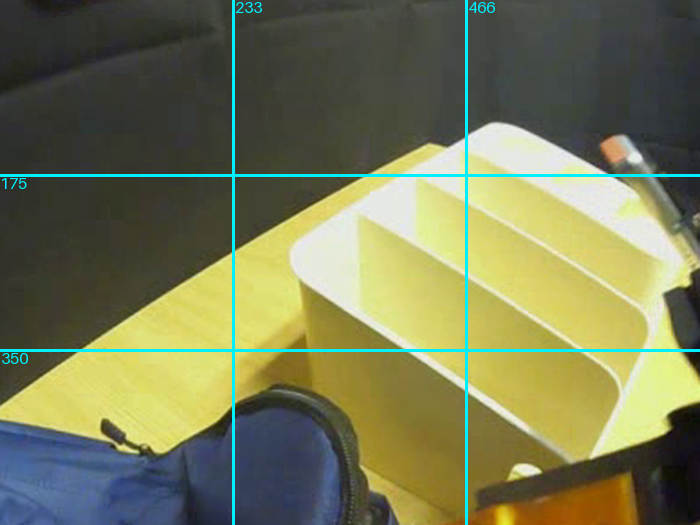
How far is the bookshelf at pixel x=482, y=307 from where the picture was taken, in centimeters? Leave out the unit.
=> 40.5
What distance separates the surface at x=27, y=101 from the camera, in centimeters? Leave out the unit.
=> 34.9
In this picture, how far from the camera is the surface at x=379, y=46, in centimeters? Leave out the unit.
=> 66.0
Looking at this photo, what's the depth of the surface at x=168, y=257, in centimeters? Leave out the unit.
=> 55.1
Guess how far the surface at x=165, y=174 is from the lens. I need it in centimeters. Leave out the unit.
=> 49.5
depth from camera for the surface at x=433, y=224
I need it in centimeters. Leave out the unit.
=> 50.0
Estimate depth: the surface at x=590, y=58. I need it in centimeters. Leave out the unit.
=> 100.9
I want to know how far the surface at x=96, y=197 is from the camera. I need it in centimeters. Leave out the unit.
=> 44.5
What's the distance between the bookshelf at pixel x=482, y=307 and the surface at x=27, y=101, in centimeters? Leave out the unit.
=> 36.1
